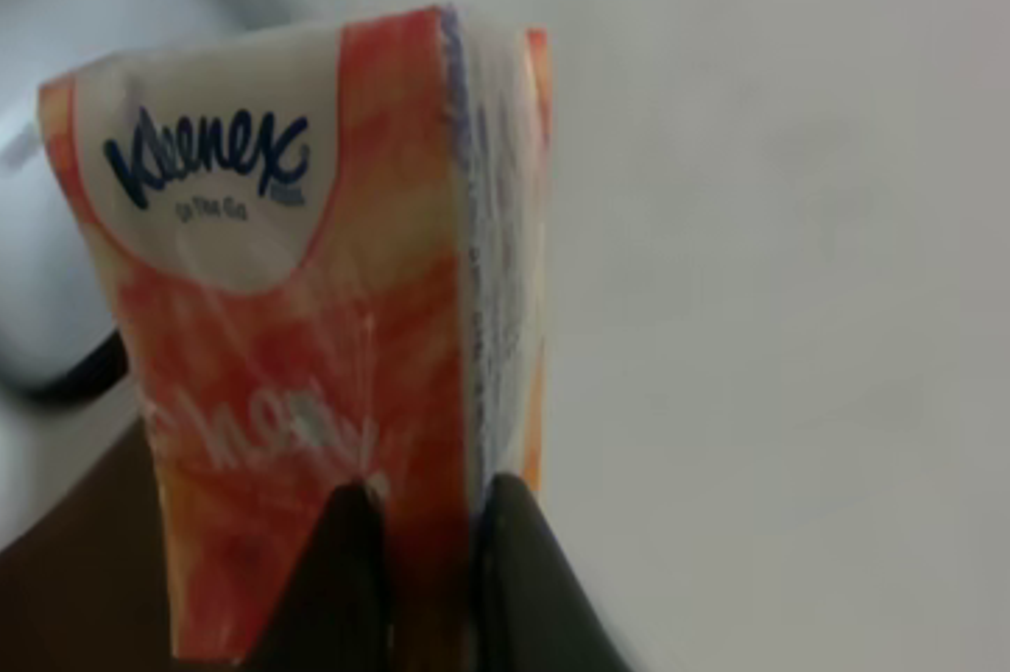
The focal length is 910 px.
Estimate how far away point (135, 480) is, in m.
0.215
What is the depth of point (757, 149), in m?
0.205
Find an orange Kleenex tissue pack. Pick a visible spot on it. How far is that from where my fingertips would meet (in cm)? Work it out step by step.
Where the fingertips would meet: pixel (414, 562), depth ≈ 9.5 cm
Orange Kleenex tissue pack: pixel (302, 165), depth ≈ 8.2 cm
Forward = object depth - fingertip depth = 8.2 - 9.5 = -1.3 cm
Right of the fingertips ≈ -1.0 cm
Down from the fingertips ≈ -4.1 cm
Total distance = sqrt(forward^2 + right^2 + down^2) = sqrt((-1.3)^2 + (-1.0)^2 + (-4.1)^2) = 4.4 cm
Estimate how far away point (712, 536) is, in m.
0.289
